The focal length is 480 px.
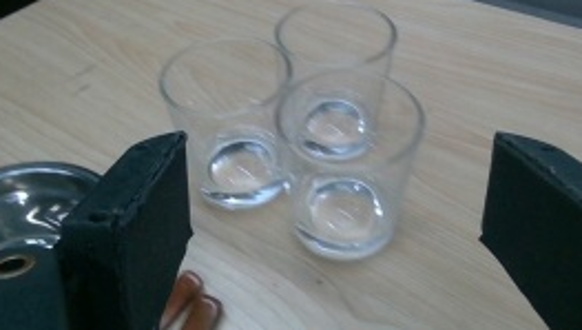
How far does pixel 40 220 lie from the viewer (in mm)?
274

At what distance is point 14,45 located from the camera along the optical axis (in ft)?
1.461

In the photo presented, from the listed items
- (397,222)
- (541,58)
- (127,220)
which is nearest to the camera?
(127,220)

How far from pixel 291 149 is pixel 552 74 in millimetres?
272

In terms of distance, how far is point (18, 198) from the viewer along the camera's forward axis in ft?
0.900

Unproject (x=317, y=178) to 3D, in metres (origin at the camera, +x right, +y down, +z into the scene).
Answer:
(0.013, 0.006, 0.229)

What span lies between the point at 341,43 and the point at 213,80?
8.5cm

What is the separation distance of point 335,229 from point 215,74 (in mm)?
116

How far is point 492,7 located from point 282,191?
0.298 meters

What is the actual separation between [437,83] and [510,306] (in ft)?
0.616

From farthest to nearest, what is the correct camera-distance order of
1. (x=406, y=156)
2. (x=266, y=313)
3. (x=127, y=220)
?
(x=266, y=313) > (x=406, y=156) > (x=127, y=220)

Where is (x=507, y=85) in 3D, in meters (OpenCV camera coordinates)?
(0.172, -0.064, 0.376)

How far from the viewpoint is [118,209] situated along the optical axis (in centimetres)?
6.9

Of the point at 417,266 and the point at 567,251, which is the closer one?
the point at 567,251

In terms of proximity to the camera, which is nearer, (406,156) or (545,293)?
(545,293)

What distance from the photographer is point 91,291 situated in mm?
68

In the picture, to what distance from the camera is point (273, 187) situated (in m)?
0.308

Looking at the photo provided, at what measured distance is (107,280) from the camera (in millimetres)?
68

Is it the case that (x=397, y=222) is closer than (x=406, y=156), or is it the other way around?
(x=406, y=156)

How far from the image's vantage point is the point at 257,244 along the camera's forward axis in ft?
0.945

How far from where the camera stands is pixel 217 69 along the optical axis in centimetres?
28.8

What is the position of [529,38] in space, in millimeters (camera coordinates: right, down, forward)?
(213, -113, 418)

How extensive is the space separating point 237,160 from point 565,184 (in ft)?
0.706
